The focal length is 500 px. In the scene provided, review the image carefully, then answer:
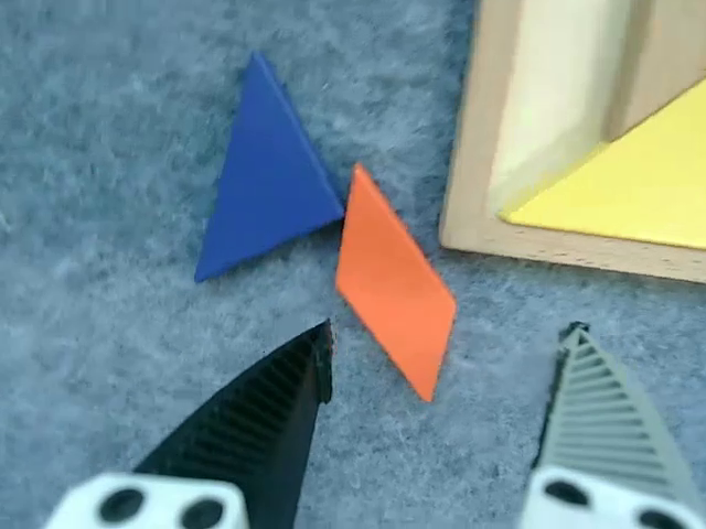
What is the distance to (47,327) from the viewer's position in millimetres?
154

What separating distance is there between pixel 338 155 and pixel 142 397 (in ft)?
0.33

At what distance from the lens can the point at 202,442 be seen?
8.8 cm

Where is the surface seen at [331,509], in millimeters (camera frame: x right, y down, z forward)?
(-7, 86, 175)

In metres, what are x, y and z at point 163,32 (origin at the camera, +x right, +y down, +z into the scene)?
(-0.048, -0.060, 0.128)

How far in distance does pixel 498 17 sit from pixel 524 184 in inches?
1.68

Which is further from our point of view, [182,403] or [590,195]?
[182,403]

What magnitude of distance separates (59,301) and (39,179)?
3.7 cm

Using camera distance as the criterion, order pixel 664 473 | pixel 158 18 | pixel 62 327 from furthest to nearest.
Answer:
pixel 62 327 → pixel 158 18 → pixel 664 473

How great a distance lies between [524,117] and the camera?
0.13 m

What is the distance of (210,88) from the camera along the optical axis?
0.13 m

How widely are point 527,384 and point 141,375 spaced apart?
0.12m

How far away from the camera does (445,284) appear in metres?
0.15

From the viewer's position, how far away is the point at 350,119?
13.5cm

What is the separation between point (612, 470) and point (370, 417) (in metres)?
0.09

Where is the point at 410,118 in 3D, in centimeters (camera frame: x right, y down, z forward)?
(1.6, -4.0, 13.5)

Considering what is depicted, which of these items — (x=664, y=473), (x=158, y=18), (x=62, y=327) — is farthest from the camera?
(x=62, y=327)

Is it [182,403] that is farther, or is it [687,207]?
[182,403]

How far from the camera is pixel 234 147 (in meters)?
0.13

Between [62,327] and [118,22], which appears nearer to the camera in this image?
[118,22]

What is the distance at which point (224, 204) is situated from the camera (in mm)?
133

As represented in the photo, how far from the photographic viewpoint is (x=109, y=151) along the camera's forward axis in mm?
138

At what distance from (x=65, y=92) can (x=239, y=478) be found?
11.2 centimetres
